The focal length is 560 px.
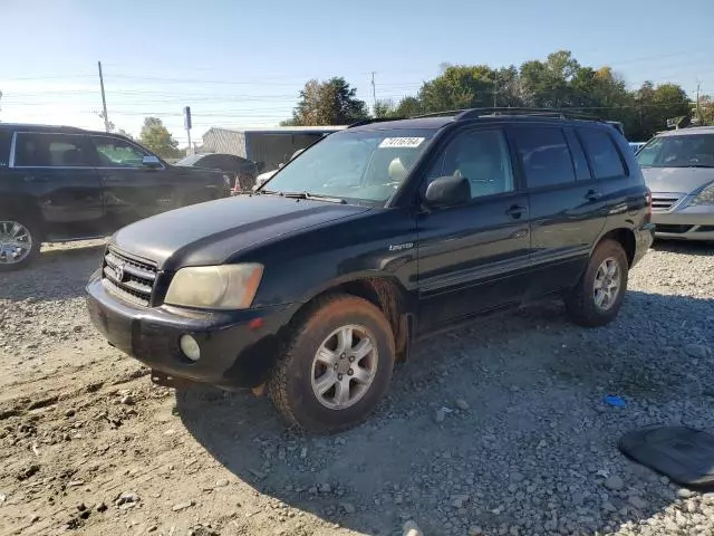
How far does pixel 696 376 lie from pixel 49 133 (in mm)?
8188

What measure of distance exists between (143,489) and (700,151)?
967 cm

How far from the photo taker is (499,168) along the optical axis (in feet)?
13.8

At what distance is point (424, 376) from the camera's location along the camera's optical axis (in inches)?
160

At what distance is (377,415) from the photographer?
3521 mm

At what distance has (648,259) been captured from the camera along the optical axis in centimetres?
802

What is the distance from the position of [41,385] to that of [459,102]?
2358 inches

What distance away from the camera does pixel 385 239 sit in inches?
132

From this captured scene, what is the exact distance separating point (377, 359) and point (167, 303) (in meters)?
1.25

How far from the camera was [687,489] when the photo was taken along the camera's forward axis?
9.18 feet

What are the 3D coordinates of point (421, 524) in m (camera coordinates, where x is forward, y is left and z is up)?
(2.59, -0.30, -1.18)

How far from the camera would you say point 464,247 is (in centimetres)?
378

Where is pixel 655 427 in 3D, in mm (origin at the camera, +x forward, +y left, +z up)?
(3406, -1810, -964)

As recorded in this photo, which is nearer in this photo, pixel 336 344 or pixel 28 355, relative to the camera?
pixel 336 344

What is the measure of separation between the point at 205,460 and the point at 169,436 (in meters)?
0.37

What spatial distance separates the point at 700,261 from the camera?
25.4 feet

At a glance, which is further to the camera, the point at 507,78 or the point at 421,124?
the point at 507,78

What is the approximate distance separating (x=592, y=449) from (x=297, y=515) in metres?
1.70

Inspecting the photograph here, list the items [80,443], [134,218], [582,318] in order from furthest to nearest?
1. [134,218]
2. [582,318]
3. [80,443]

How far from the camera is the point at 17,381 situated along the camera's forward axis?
13.3 ft

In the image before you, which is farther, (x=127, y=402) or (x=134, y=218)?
(x=134, y=218)

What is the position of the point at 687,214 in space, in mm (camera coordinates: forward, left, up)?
(8180, -4817, 772)

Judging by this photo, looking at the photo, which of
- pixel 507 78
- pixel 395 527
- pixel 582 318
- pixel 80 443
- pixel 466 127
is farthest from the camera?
pixel 507 78
